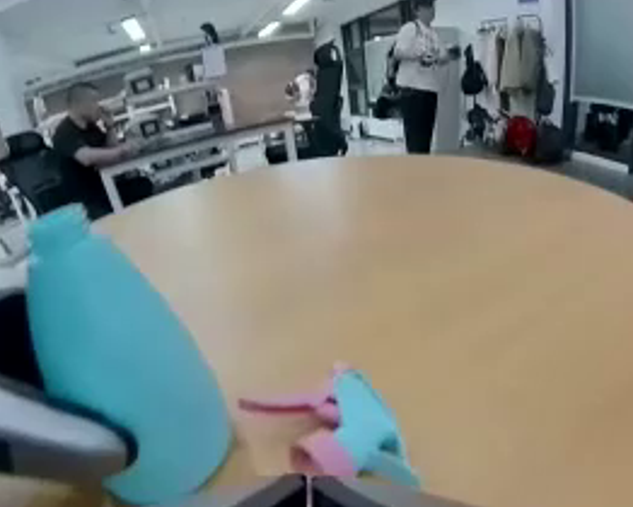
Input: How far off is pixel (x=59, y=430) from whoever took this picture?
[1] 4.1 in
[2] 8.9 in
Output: 1
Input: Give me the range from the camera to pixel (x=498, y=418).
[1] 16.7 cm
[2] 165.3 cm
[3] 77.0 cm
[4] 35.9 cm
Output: 1
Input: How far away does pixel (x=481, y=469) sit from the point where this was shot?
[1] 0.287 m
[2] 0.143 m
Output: 2
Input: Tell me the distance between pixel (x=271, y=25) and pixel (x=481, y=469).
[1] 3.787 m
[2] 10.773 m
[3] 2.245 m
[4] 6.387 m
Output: 4
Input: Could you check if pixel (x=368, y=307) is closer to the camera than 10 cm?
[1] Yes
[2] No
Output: 2
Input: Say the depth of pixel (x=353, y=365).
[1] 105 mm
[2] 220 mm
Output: 2
